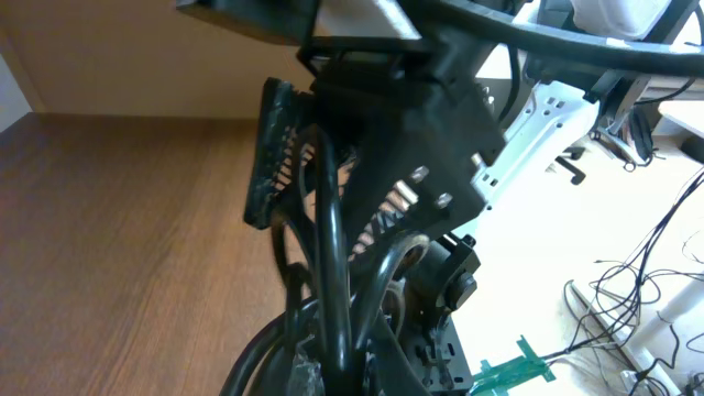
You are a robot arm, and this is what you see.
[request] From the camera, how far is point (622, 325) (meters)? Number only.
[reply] 1.45
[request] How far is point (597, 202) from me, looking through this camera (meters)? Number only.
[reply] 2.18
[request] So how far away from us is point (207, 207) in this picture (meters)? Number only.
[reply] 0.62
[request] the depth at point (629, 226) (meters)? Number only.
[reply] 2.03
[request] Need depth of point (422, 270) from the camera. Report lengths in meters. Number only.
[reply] 0.37
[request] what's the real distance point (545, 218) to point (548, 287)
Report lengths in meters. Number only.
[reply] 0.52
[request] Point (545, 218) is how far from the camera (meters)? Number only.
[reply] 2.02
